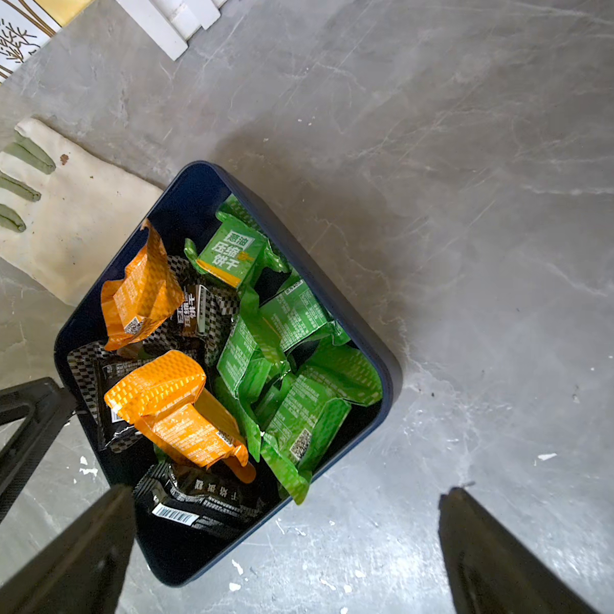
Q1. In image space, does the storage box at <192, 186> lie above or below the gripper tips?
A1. In the image, the storage box at <192, 186> is above the gripper tips.

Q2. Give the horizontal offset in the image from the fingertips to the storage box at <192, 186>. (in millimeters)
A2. My estimate is 60 mm left.

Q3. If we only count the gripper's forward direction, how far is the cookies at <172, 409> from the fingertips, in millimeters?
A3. 95 mm in the pointing direction.

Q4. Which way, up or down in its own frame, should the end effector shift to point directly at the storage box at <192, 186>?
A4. Go up.

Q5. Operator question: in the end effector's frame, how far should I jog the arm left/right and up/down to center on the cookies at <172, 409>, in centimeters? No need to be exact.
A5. The gripper should go 6 cm left and 5 cm down.

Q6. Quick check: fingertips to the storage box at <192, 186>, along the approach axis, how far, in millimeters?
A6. 183 mm.

